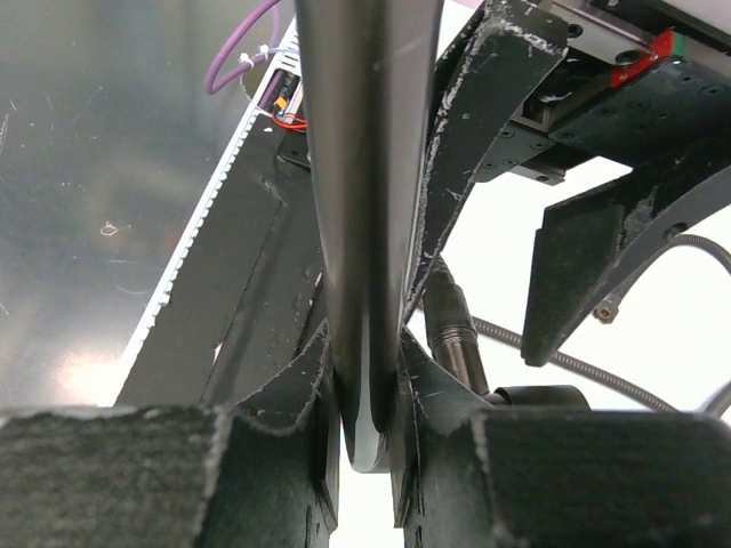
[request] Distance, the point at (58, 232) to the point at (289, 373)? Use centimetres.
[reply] 37.5 centimeters
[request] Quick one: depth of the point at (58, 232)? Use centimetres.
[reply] 37.4 centimeters
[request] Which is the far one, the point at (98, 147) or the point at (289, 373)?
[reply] the point at (98, 147)
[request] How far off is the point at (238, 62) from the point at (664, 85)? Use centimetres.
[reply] 45.6 centimeters
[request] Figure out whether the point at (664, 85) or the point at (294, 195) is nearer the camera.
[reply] the point at (664, 85)
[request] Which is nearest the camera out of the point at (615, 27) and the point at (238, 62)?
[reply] the point at (615, 27)
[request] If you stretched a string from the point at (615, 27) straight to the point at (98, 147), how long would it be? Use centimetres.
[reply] 43.3 centimeters
